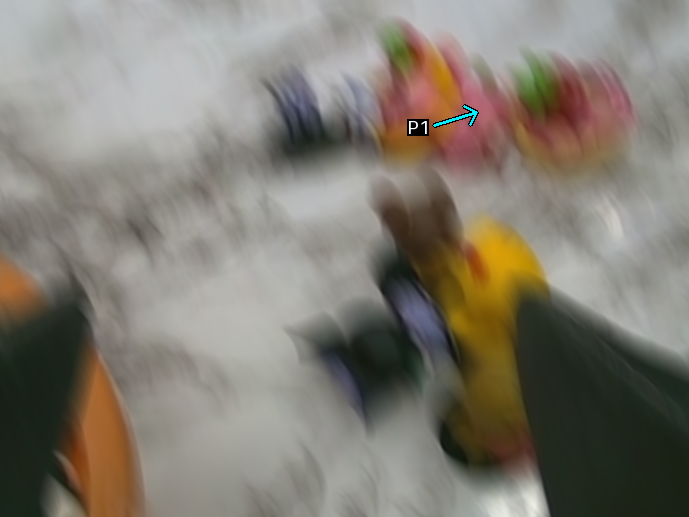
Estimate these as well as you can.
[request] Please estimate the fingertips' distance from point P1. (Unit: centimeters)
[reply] 26.5 cm
